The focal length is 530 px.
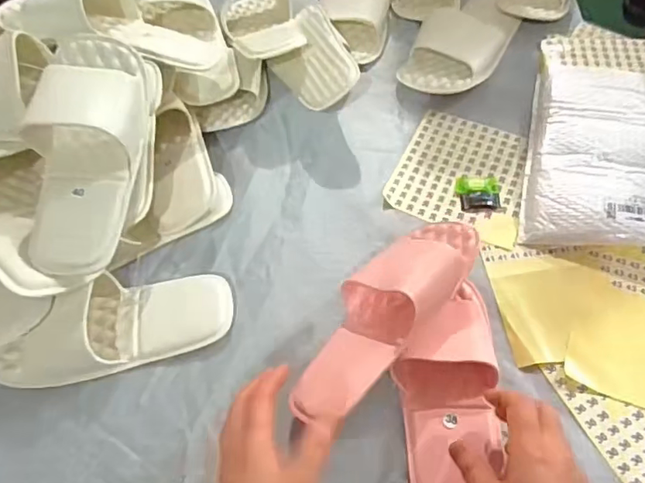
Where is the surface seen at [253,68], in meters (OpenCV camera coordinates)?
(-0.088, -0.224, 0.691)

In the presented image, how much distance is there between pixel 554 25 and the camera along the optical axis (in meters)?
0.744

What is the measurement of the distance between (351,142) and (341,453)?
0.362 meters

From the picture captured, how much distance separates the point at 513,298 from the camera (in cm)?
52.5

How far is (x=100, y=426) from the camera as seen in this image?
501mm

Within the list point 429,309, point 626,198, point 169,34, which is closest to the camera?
point 429,309

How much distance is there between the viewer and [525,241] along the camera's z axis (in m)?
0.559

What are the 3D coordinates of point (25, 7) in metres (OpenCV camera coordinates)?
(-0.313, -0.248, 0.584)

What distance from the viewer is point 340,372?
0.452 m

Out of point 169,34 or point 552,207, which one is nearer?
point 552,207

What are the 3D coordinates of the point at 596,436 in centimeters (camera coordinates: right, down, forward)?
(24.2, 17.3, 45.0)

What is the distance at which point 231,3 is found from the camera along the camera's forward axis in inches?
31.16

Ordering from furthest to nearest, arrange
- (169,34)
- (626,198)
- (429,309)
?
(169,34) > (626,198) > (429,309)

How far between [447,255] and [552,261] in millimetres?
153

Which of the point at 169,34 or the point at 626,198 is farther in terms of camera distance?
the point at 169,34

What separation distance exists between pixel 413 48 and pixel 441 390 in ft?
1.507

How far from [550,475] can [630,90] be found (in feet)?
1.648

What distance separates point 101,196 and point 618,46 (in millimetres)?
659

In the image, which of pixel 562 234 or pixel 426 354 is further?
pixel 562 234

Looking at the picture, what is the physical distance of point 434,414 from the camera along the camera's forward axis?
18.10 inches

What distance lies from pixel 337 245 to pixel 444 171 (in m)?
0.165

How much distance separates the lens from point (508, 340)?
50.3 centimetres

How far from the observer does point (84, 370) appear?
1.650ft
